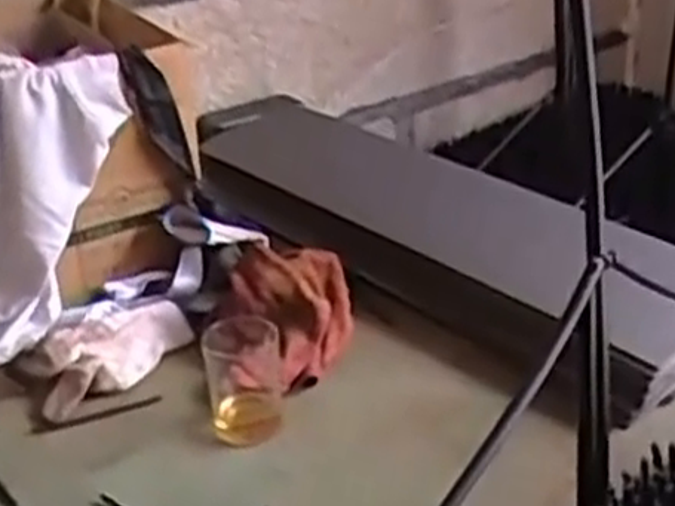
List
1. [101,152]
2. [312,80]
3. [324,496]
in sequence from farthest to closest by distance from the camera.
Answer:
[312,80] → [101,152] → [324,496]

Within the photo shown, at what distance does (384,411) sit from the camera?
33.03 inches

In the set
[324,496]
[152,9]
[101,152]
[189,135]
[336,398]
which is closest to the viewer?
[324,496]

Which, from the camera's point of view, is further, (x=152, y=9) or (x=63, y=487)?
(x=152, y=9)

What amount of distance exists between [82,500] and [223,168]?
1.661 ft

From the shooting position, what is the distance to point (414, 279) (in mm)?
957

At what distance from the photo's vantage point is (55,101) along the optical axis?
90.2 cm

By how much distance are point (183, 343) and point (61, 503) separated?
9.04 inches

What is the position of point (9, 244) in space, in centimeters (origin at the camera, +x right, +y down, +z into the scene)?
(-29.7, -0.8, 96.3)

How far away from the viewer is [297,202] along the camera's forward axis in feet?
3.639

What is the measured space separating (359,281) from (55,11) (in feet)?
1.529

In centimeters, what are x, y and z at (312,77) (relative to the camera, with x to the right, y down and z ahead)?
(-4.0, -27.7, 168.6)

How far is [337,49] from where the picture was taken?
1.607 m

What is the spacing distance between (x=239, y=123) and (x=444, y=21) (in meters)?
0.538

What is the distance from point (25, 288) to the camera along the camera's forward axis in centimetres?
97.0

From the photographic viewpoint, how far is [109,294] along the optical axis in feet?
3.241

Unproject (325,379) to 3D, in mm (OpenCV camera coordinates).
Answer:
(-10, 102, 865)

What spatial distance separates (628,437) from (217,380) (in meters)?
0.310

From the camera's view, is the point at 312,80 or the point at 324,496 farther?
the point at 312,80

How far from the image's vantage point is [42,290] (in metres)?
0.962

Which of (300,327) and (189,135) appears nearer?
(300,327)

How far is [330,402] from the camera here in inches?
33.09

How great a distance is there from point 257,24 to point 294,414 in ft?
2.616
